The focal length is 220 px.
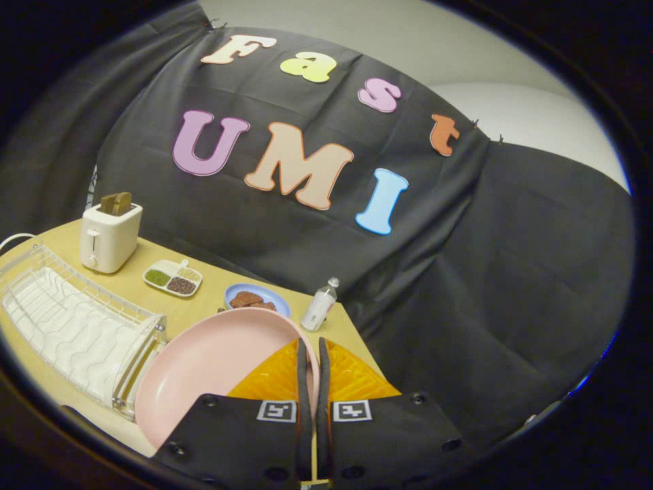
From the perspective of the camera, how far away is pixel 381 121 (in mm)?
806

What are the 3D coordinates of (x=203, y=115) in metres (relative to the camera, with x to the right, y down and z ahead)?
(-0.472, -0.601, 0.636)

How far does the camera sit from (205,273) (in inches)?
26.59

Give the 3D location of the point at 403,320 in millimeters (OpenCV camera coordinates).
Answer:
(406, 445, 1057)

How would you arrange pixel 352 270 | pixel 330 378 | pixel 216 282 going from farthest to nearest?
pixel 352 270
pixel 216 282
pixel 330 378

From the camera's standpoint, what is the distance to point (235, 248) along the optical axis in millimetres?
839

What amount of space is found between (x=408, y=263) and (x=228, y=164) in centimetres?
93.7

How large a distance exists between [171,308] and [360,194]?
0.809 metres

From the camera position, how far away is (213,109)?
0.639 metres

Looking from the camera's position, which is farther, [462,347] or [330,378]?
[462,347]

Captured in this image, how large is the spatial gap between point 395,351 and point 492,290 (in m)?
0.599

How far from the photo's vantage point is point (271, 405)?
0.059 meters

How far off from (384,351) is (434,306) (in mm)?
394

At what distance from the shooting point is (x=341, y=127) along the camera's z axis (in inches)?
30.82

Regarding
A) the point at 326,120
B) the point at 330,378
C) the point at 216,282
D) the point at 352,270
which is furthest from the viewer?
the point at 352,270

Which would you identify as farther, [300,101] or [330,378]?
[300,101]

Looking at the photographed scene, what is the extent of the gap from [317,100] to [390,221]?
67.7cm

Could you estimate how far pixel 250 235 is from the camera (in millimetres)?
835

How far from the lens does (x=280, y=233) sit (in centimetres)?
85.9

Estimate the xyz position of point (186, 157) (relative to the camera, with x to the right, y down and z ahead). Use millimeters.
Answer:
(-534, -400, 679)

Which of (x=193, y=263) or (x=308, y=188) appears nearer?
(x=193, y=263)

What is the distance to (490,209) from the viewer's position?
0.871m

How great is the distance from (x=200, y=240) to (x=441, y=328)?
1.128 metres
